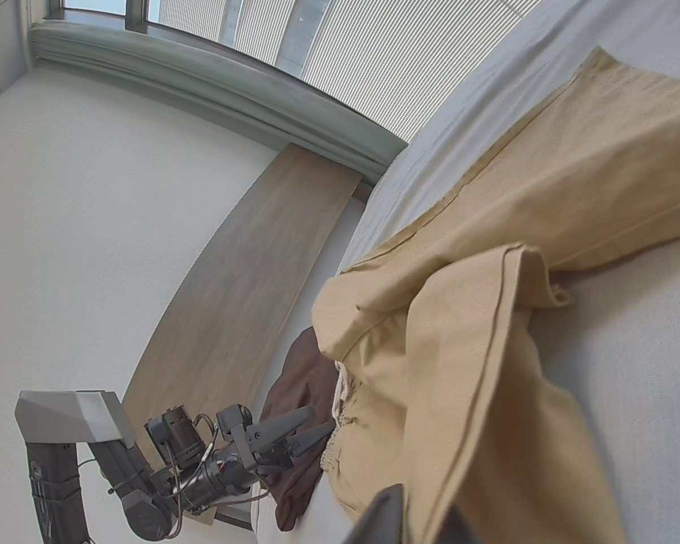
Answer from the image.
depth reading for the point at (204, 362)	899 mm
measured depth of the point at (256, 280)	1072 mm
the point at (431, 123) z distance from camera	981 mm
